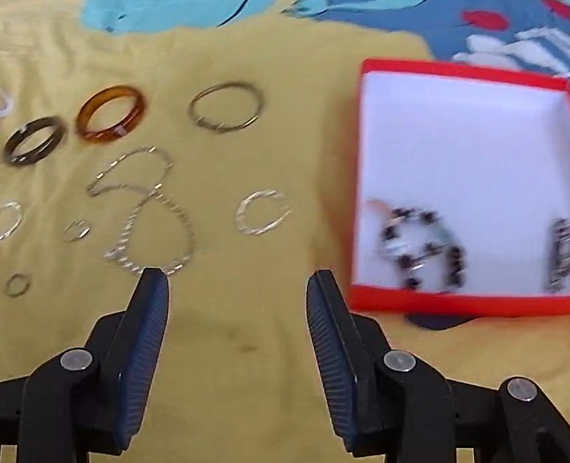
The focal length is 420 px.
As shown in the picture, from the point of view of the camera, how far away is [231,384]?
237 mm

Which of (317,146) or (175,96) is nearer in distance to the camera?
(317,146)

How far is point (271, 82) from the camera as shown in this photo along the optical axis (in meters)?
0.39

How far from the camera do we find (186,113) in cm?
37.9

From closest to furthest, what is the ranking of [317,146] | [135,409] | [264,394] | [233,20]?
[135,409] < [264,394] < [317,146] < [233,20]

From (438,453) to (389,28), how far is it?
0.45m

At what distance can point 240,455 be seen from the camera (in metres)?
0.21

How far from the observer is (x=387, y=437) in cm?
7.4

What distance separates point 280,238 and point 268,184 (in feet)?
0.17

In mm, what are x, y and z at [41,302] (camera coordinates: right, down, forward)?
(-176, 58, 272)

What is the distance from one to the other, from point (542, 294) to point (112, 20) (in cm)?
59.3

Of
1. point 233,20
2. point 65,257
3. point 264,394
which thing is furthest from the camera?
point 233,20

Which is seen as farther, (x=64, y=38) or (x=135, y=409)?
(x=64, y=38)

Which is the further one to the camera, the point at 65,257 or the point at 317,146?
the point at 317,146

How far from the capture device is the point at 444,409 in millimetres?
72

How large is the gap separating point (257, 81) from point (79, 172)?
192 mm

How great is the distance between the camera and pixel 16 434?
0.197 feet

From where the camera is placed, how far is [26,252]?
297 mm

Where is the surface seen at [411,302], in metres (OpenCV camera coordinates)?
(0.075, 0.043, 0.240)

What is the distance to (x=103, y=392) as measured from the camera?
2.71 inches

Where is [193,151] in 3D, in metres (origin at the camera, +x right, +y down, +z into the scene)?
(-0.078, -0.069, 0.352)

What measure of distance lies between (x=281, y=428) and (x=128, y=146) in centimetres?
27.3
